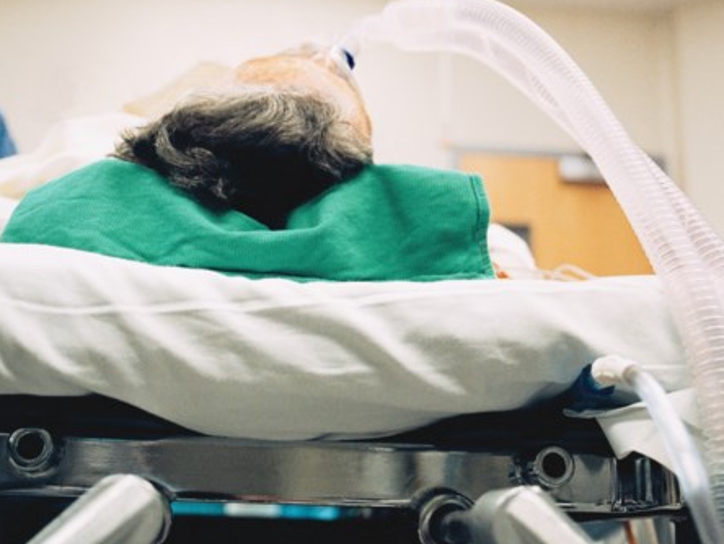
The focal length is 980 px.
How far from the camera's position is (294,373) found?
58 cm

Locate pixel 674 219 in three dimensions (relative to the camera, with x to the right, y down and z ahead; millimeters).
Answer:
(217, -37, 678)

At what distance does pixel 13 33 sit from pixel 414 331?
10.0 feet

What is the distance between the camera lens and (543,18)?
3.49 m

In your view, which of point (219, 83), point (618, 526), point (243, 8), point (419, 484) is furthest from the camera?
point (243, 8)

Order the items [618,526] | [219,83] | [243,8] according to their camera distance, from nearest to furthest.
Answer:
[219,83] < [618,526] < [243,8]

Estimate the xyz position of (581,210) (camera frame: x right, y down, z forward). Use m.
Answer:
(0.80, -0.23, 3.54)

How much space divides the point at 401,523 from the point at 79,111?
2.74 metres

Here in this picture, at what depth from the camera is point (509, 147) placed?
348cm

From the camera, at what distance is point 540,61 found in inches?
31.2

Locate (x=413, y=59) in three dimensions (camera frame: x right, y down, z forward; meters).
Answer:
(0.18, -0.75, 3.41)

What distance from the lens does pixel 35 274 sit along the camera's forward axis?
586 mm

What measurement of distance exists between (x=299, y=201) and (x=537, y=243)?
109 inches

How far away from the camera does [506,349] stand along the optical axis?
582 mm

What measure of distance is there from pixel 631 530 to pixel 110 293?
0.66m

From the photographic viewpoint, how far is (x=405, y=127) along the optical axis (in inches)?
133

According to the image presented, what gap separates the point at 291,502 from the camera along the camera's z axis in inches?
24.3

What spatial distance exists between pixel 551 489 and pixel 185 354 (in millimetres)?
249

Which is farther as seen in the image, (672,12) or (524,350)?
(672,12)

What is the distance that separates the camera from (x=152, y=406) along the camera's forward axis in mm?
594

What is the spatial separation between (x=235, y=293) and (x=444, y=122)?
2878mm

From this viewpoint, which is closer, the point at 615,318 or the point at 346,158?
the point at 615,318

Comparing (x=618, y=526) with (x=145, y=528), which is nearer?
(x=145, y=528)
